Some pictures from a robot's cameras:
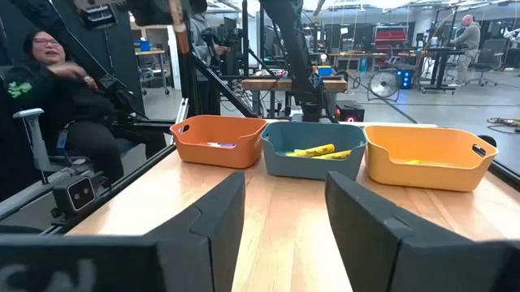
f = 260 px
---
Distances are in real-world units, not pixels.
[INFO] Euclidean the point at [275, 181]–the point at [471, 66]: 4.609 m
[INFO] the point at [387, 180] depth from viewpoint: 0.497 m
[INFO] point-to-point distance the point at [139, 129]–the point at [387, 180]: 0.898 m
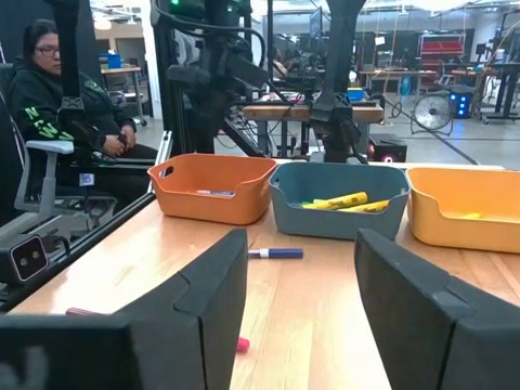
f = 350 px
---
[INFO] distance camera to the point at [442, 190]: 0.579 m
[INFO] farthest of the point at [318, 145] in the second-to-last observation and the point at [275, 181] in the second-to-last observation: the point at [318, 145] in the second-to-last observation
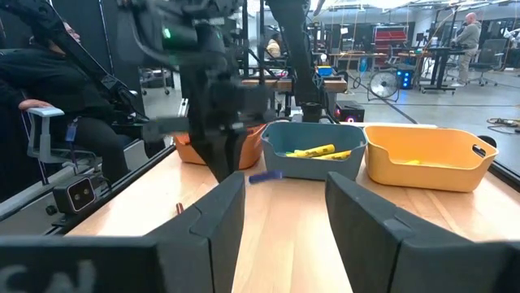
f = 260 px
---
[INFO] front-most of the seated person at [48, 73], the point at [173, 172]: the point at [173, 172]
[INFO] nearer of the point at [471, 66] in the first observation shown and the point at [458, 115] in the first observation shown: the point at [458, 115] in the first observation shown
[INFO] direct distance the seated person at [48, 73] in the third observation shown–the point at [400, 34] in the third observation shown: 4.071 m
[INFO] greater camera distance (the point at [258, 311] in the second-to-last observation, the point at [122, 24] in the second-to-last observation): the point at [122, 24] in the second-to-last observation
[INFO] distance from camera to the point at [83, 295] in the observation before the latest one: 0.414 m
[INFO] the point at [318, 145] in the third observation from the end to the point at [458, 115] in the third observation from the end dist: 3.306 m
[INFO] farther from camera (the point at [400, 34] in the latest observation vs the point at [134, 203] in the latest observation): the point at [400, 34] in the latest observation
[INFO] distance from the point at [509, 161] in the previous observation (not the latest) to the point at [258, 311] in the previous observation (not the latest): 3.214 m
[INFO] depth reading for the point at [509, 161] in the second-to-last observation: 2.818 m
